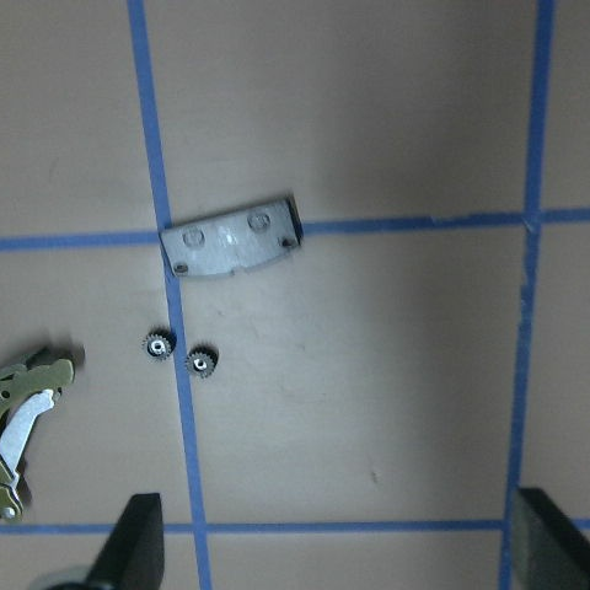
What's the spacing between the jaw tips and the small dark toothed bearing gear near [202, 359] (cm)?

25.2 cm

